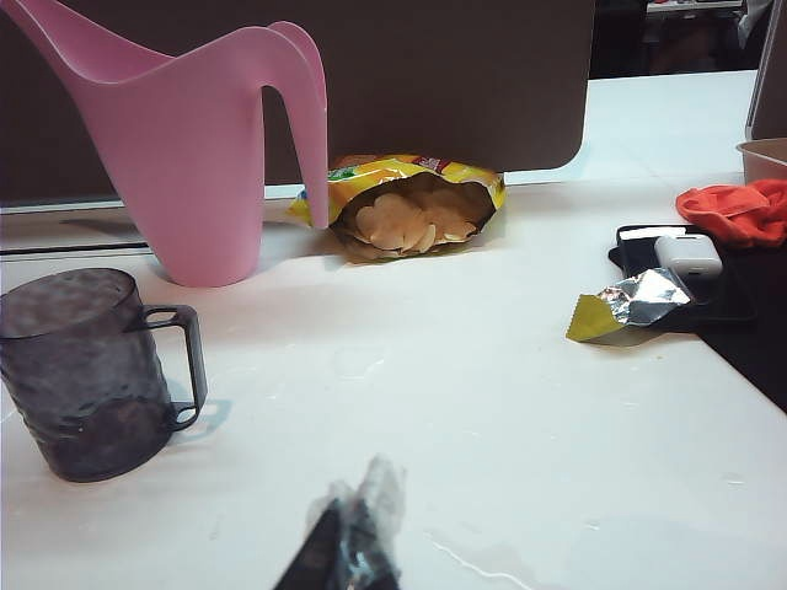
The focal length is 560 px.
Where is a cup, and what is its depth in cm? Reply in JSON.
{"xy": [80, 363], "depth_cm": 27.9}
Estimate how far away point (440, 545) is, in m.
0.26
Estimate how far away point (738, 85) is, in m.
1.14
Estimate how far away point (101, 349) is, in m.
0.28
